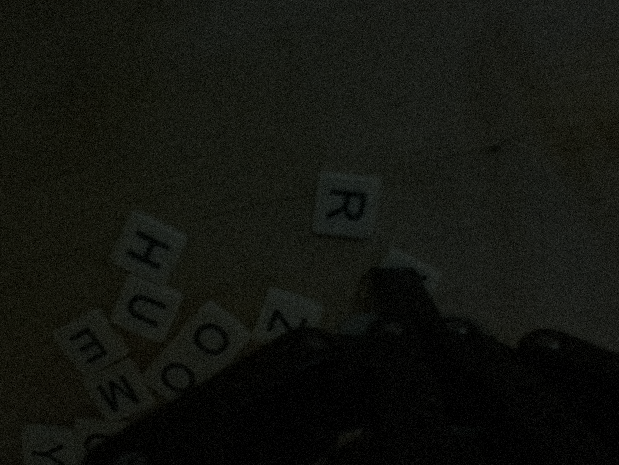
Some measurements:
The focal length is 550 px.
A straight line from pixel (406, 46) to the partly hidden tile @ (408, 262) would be 6.3 cm long.
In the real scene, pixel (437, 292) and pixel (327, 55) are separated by 8.0 cm, point to point.
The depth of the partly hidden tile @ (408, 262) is 17.3 cm.
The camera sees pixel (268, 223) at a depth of 17.1 cm.
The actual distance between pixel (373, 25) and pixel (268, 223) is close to 6.4 cm.
